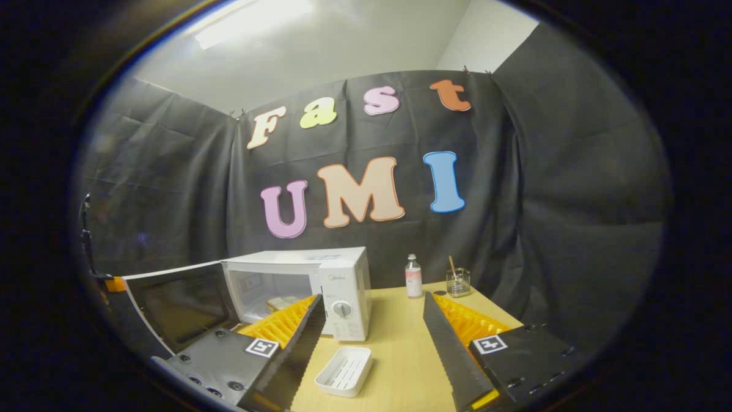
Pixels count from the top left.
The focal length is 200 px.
Q1. In this photo, does the spot at (348, 162) lie less than 72 cm from the point the shot was taken from?
A1. no

Q2. What's the camera's distance to the spot at (486, 195) (centimetres)? Round it.
A2. 78 cm

Q3. Determine the additional camera distance of the spot at (272, 207) over the spot at (478, 159). Report lengths in centimetres. Round it.
A3. 13 cm

Q4. Say the depth of the spot at (230, 110). Report lengths in centimetres. Round it.
A4. 119 cm

Q5. the depth at the spot at (413, 151) (centimetres)? Round it.
A5. 88 cm

